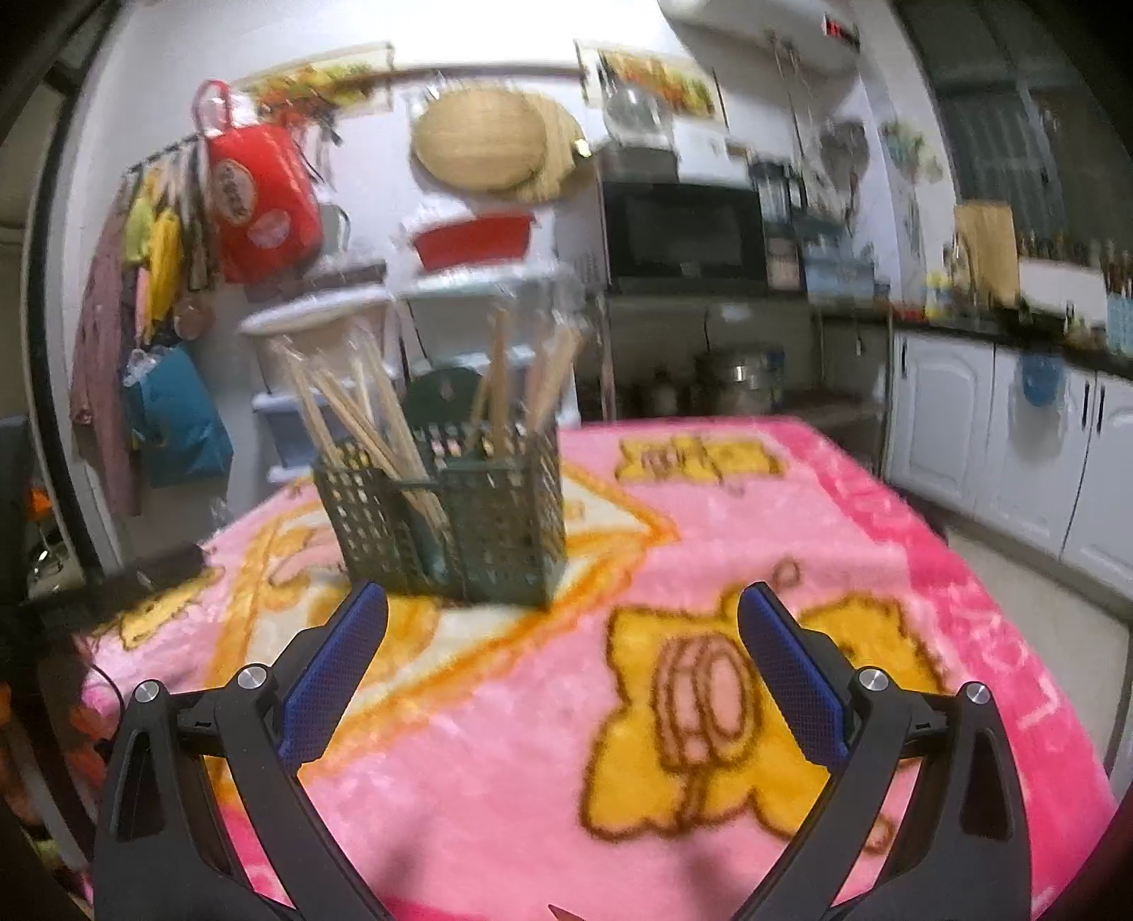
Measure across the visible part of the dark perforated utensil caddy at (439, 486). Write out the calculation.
Physical span ≈ 13.2 cm
Edges: (439, 595), (440, 426)
Span in the image = √((440 - 439)² + (595 - 426)²) = 169 px
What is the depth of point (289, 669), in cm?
6.8
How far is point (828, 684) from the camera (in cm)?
6.4
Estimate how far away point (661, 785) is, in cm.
15.0
